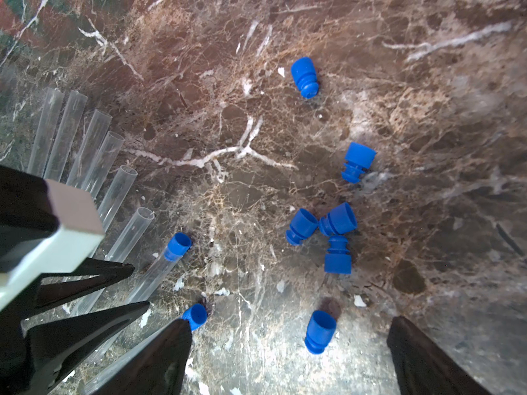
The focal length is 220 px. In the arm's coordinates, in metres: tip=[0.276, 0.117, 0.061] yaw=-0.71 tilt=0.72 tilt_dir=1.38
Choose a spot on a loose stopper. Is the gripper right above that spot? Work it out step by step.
Loose stopper: pixel (320, 332)
Going straight down, the gripper lands at: (319, 299)
Error right in the image ≈ 0.005 m
Error up in the image ≈ -0.013 m
Image right, in the arm's axes = (cos(yaw), sin(yaw)) = (cos(-0.71), sin(-0.71)) = (0.758, -0.652)
Image up, in the arm's axes = (-sin(yaw), cos(yaw)) = (0.652, 0.758)
Move = error right × image right + error up × image up = 0.005 × (0.758, -0.652) + (-0.013) × (0.652, 0.758) = (-0.005, -0.013) m
Goal = tip + move = (0.276, 0.117) + (-0.005, -0.013) = (0.271, 0.104) m
Length of the move = √((-0.005)² + (-0.013)²) = 0.014 m
Lined up (within 0.02 m)? 0.014 < 0.02, so yes
